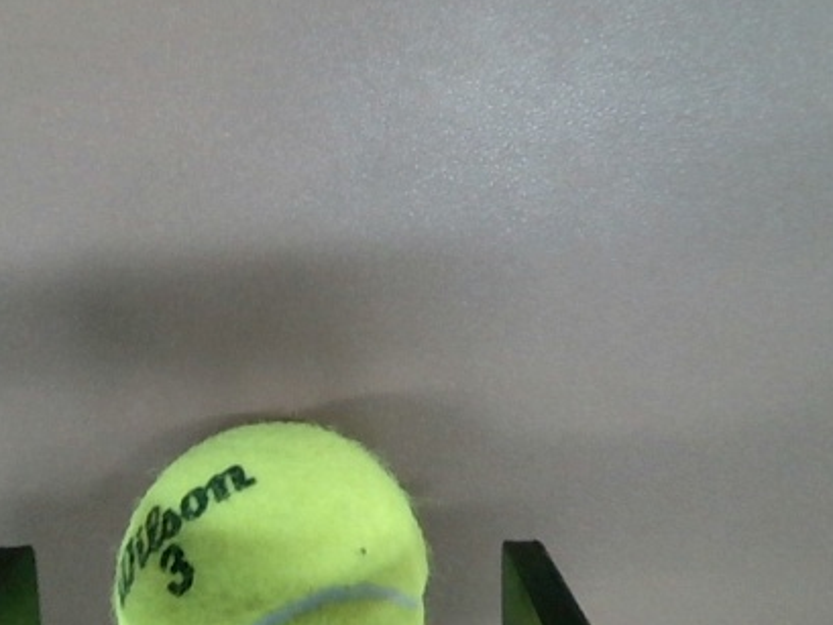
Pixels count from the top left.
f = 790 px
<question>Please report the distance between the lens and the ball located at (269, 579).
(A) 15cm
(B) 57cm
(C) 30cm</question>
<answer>(A)</answer>
